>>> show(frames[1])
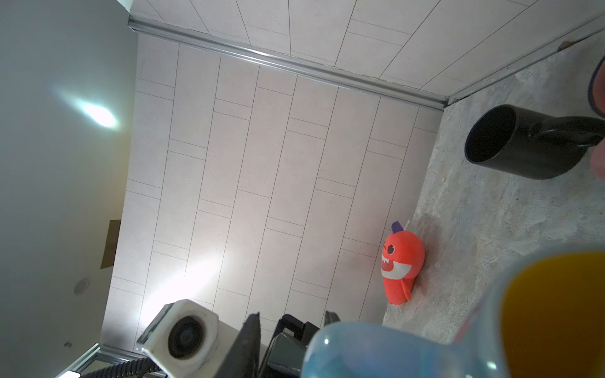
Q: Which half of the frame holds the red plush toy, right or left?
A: right
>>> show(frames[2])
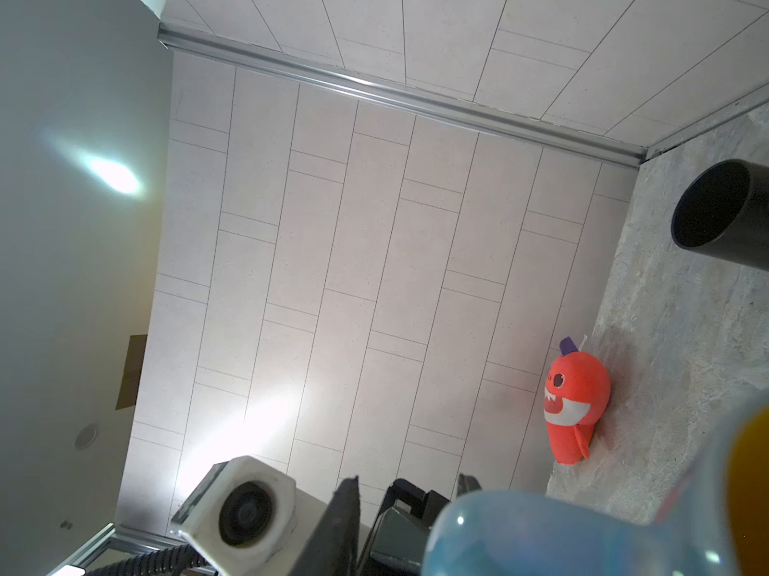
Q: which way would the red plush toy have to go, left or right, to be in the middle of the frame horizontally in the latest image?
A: left
